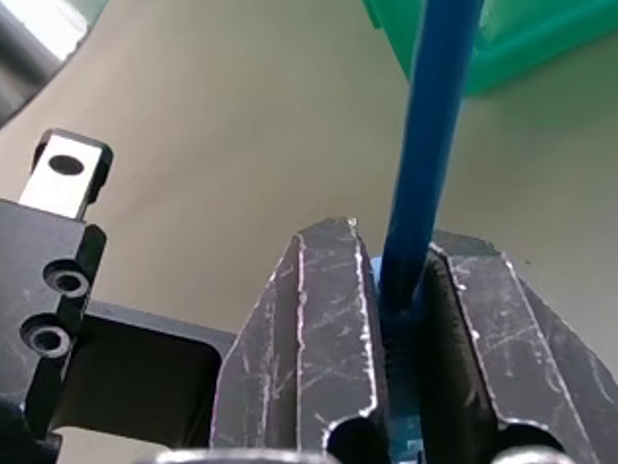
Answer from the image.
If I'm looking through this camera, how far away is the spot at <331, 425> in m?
Approximately 0.06 meters.

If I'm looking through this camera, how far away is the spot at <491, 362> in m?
Approximately 0.07 meters.

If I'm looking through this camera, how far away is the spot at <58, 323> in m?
Approximately 0.10 meters.

